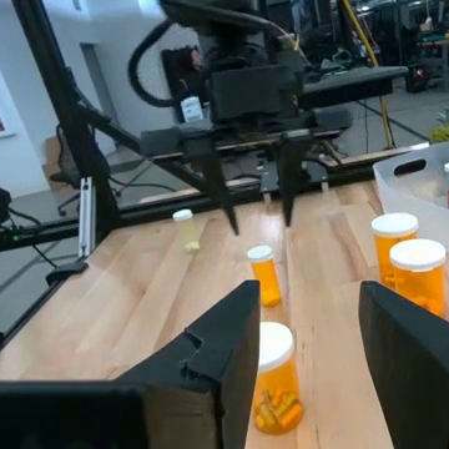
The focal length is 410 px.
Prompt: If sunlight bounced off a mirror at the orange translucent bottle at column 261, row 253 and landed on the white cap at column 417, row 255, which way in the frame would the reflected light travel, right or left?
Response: Right.

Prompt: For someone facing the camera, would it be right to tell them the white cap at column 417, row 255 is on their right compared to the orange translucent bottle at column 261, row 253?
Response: No.

